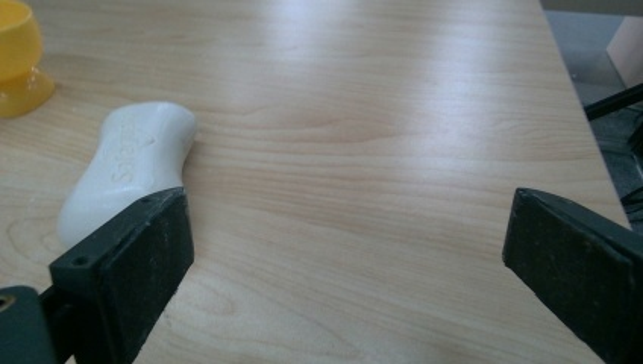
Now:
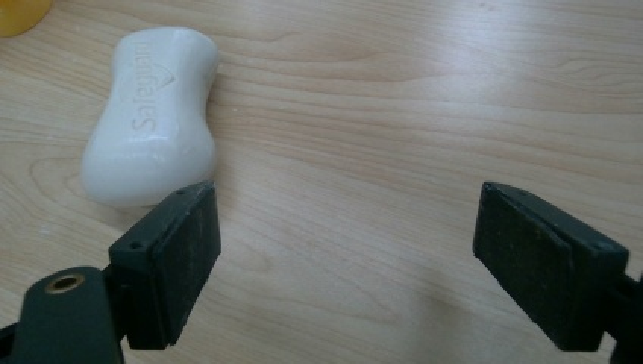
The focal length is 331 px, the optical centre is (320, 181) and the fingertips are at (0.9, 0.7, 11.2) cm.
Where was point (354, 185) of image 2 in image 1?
[318, 231]
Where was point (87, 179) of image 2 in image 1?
[61, 230]
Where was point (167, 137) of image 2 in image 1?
[142, 187]
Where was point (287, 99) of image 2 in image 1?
[257, 160]
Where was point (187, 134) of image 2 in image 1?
[161, 185]
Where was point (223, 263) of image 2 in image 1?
[187, 307]
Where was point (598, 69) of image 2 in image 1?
[526, 126]
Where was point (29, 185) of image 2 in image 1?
[4, 244]
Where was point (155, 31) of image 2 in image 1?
[141, 105]
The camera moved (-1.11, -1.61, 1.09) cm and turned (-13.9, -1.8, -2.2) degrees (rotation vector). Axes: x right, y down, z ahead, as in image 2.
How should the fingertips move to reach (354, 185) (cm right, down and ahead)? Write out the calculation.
Match in image 1: (318, 231)
Lens distortion: small
Corrected for the turn = (318, 231) rotated by (13.9, 1.8, 2.2) degrees = (328, 150)
Shift in y = 150 - 185 = -35 px
Pixels from centre = 150 - 181 = -31 px
Depth = (focal length × move down - pixels from centre × move ahead) / shift = (331 × (-1.61) - (-31) × 1.09) / (-35) = (-532.91 - (-33.79)) / (-35) = -499.12 / (-35) = 14.3 cm
Right of the camera = (x - centre x) × depth / focal length = (354 - 320) × 14.3 / 331 = 1.5 cm
Down from the camera = (y - centre y) × depth / focal length = (185 - 181) × 14.3 / 331 = 0.2 cm
Offset = (right, down, depth) - fingertips = (1.5, 0.2, 14.3) - (0.9, 0.7, 11.2) = (0.6, -0.5, 3.1) cm
Is that point where the fingertips would close? no
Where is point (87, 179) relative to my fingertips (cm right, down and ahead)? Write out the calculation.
Match in image 1: (61, 230)
Lens distortion: small
Corrected for the turn = (61, 230) rotated by (13.9, 1.8, 2.2) degrees = (78, 140)
Shift in y = 140 - 179 = -39 px
Pixels from centre = 140 - 181 = -41 px
Depth = (focal length × move down - pixels from centre × move ahead) / shift = (331 × (-1.61) - (-41) × 1.09) / (-39) = (-532.91 - (-44.69)) / (-39) = -488.22 / (-39) = 12.5 cm
Right of the camera = (x - centre x) × depth / focal length = (87 - 320) × 12.5 / 331 = -8.8 cm
Down from the camera = (y - centre y) × depth / focal length = (179 - 181) × 12.5 / 331 = -0.1 cm
Offset = (right, down, depth) - fingertips = (-8.8, -0.1, 12.5) - (0.9, 0.7, 11.2) = (-9.7, -0.8, 1.3) cm
Is that point where the fingertips would close? no
